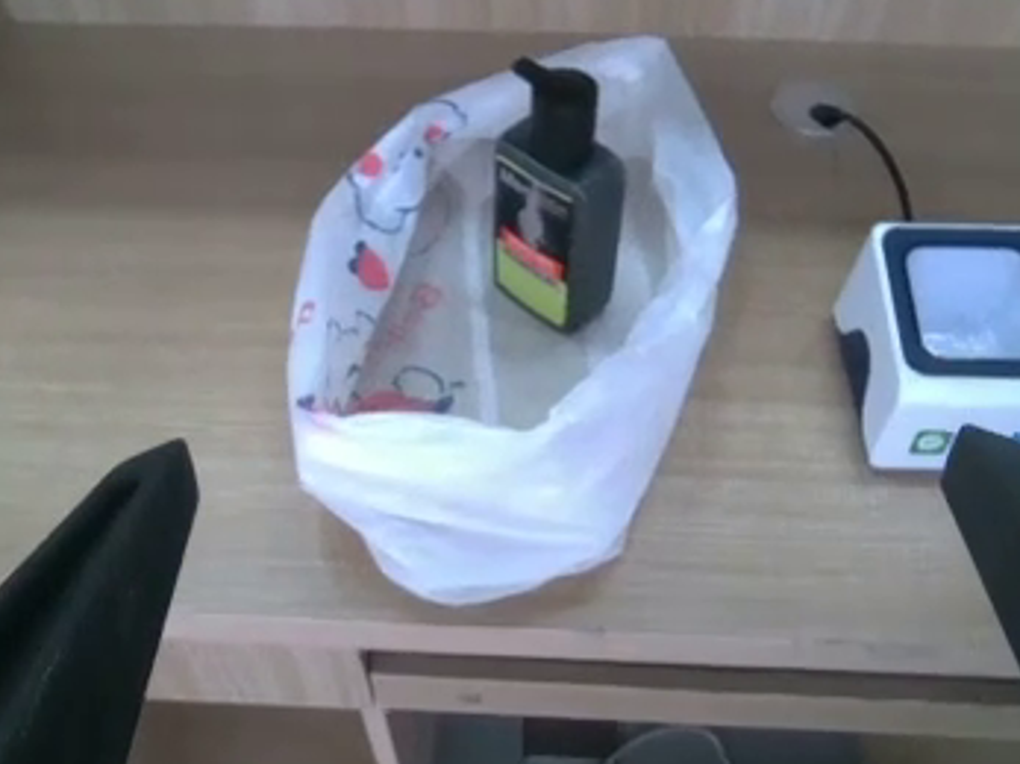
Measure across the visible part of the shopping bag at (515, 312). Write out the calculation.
Physical size ≈ 19.4 cm
Edges: (302, 259), (696, 358)
Apparent size = √((696 − 302)² + (358 − 259)²) = 406 px
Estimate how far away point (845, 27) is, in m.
0.684
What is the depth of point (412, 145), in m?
0.545
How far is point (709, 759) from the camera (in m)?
1.132
